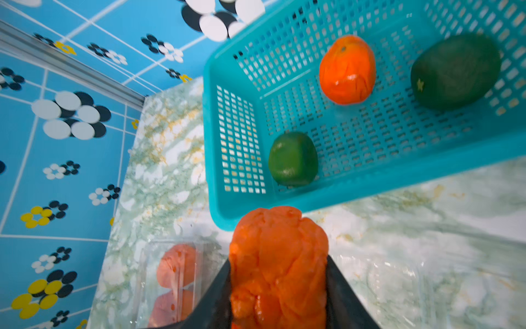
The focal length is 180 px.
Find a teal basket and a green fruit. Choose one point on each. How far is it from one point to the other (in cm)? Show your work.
Teal basket: at (388, 144), depth ≈ 24.5 cm
Green fruit: at (455, 71), depth ≈ 17.7 cm
Gap in the image plane ≈ 6.5 cm
Depth gap = 24.5 - 17.7 = 6.8 cm
Straight-line distance = √(gap in the image plane² + depth gap²) = √(6.5² + 6.8²) = 9.4 cm
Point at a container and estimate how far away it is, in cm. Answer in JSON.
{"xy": [167, 296], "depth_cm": 29.1}
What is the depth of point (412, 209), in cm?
22.0
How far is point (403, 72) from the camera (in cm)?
26.0
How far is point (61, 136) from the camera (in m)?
0.480
